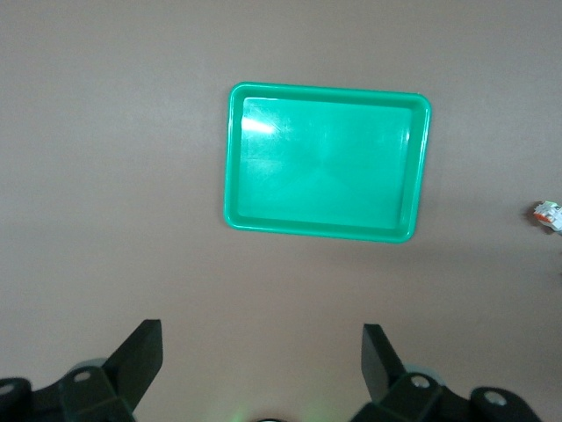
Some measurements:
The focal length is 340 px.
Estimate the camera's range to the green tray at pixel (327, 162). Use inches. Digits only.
23.7
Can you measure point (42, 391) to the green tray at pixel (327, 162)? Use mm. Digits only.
542
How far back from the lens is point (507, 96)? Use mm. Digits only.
570
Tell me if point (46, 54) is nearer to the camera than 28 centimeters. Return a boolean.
False
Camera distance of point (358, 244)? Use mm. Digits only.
628
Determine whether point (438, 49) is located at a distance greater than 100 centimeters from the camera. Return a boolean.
False
